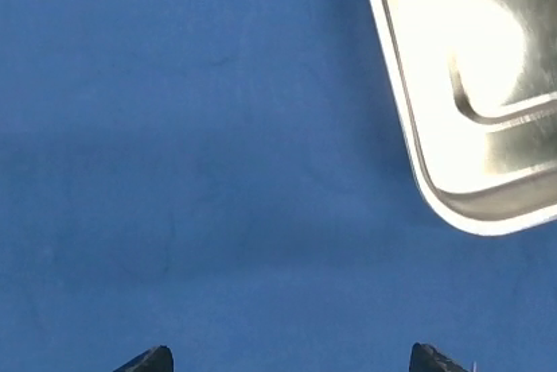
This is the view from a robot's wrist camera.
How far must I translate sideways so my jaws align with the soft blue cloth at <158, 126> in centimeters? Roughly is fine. 6cm left
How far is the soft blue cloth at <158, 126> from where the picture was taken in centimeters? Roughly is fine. 22cm
